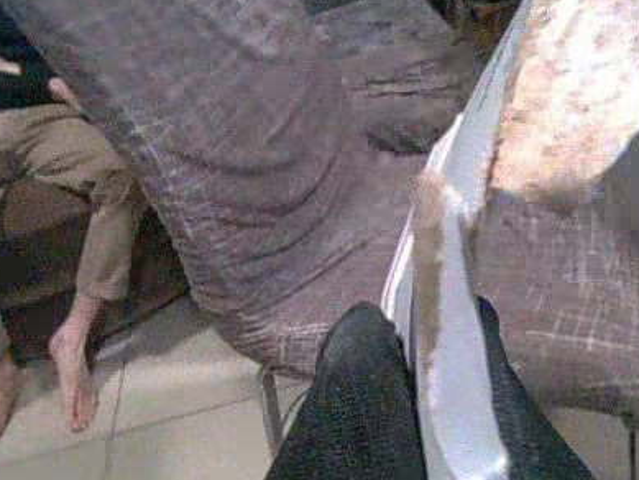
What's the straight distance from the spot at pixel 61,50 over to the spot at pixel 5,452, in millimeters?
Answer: 934 mm
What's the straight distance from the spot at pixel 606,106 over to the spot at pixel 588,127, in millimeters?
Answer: 3 mm
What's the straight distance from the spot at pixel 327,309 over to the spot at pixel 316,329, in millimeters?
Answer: 28 mm
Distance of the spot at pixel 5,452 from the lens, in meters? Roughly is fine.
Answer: 1.26 m
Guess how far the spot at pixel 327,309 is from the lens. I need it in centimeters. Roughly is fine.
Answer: 72 cm
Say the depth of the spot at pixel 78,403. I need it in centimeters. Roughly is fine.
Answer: 126 cm
